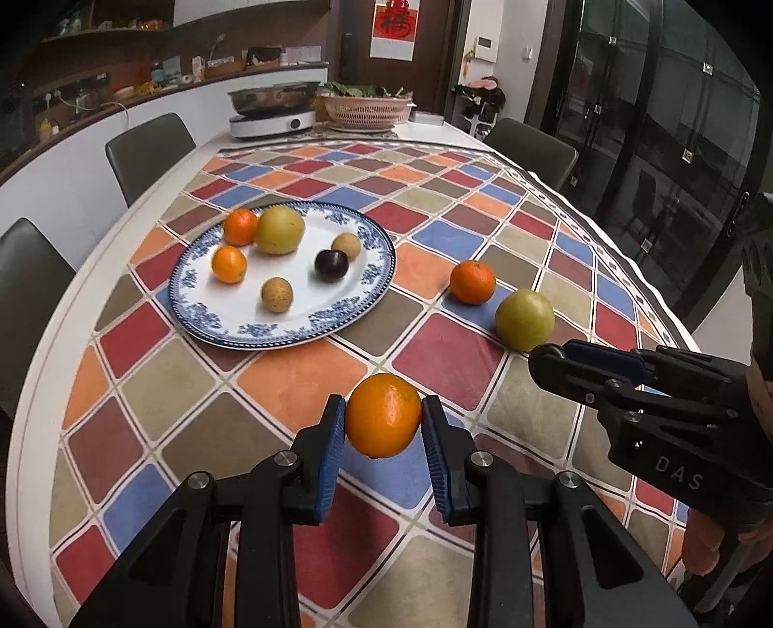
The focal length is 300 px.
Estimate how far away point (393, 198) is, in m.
0.382
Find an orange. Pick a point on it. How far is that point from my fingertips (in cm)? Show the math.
Where the fingertips would meet: at (382, 406), depth ≈ 13.1 cm
Orange: at (384, 416), depth ≈ 10.3 cm
Forward = object depth - fingertip depth = 10.3 - 13.1 = -2.8 cm
Right of the fingertips ≈ 0.1 cm
Down from the fingertips ≈ -0.3 cm
Straight-line distance = √(forward² + right² + down²) = √((-2.8)² + 0.1² + (-0.3)²) = 2.8 cm
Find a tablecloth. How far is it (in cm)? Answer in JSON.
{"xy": [300, 372], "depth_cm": 19.5}
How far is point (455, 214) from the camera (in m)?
0.370
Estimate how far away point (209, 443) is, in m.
0.152
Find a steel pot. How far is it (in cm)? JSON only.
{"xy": [273, 97], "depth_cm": 52.9}
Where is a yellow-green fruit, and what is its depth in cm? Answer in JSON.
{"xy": [280, 230], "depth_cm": 24.7}
